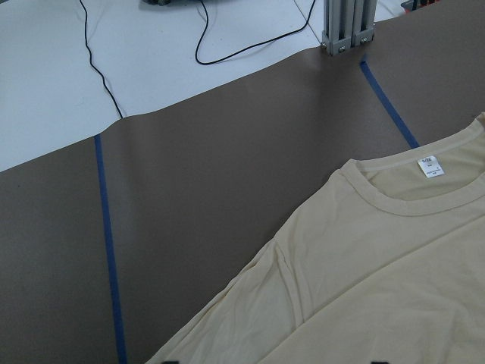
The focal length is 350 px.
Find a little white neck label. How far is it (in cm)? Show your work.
Pixel: (430, 166)
Endpoints: (425, 158), (435, 176)
Span in the image = √((435 - 425)² + (176 - 158)²) = 21 px
Real span ≈ 2.4 cm
Distance from the camera = focal length × real span / span in the image = 350 × 2.4 / 21 = 40.0 cm
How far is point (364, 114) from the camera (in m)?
0.454
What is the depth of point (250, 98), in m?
0.504
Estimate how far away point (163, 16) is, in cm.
79.7
